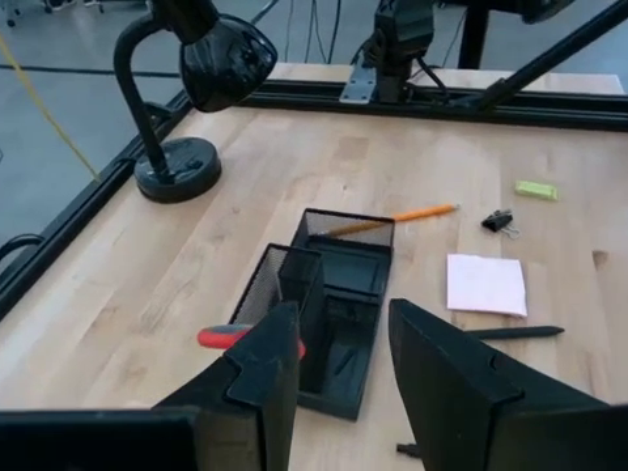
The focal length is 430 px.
**If the binder clip started tipping sideways toward the red-handled scissors, which side of the binder clip, right or left as the camera sees it, would need a brace?**
Left.

**To stretch a string straight from the camera to one object, which needs the shorter string, the red-handled scissors or the binder clip?**
The red-handled scissors.

**If every pixel's x is replaced by the image width minus x, which side of the binder clip does the red-handled scissors land on, left or right?**
Right.

**A robot must accept the correct claim about distance to the camera. Which does it accept: the red-handled scissors is nearer or the binder clip is nearer?**
The red-handled scissors is nearer.

